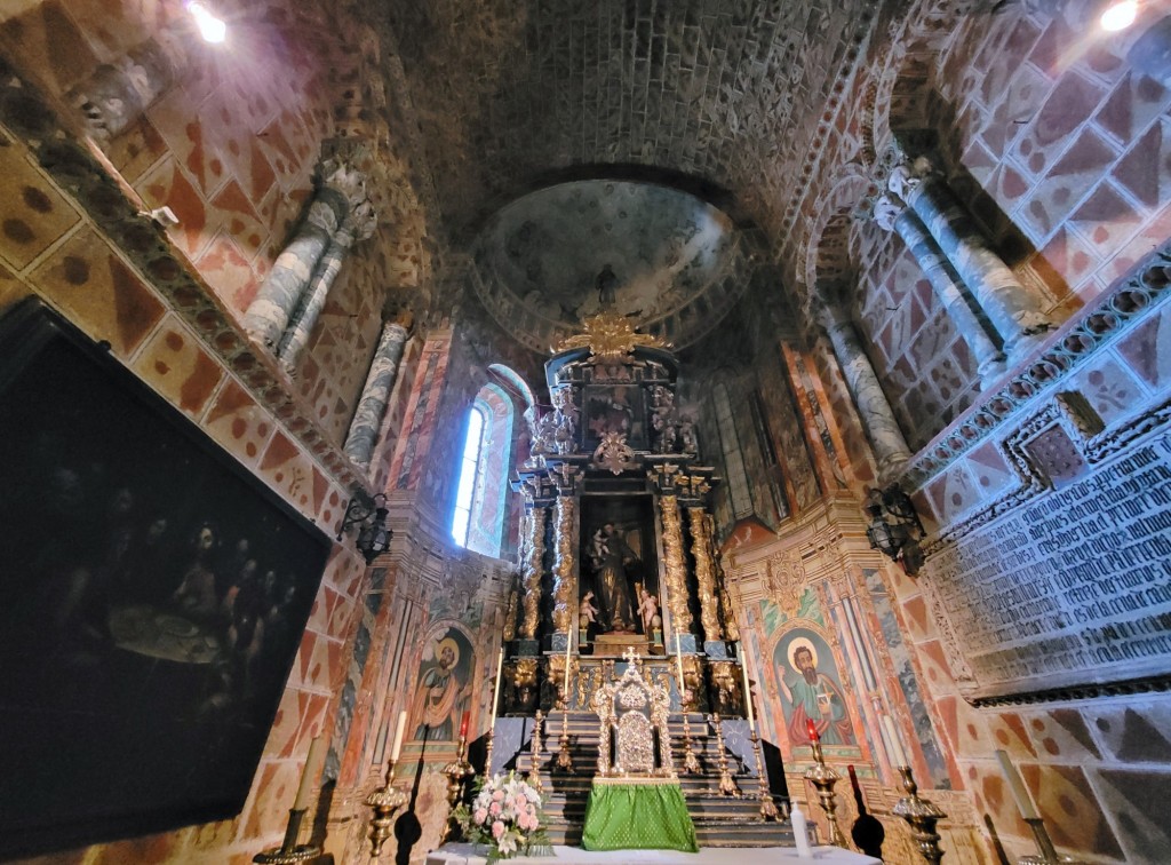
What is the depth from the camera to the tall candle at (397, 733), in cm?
367.0
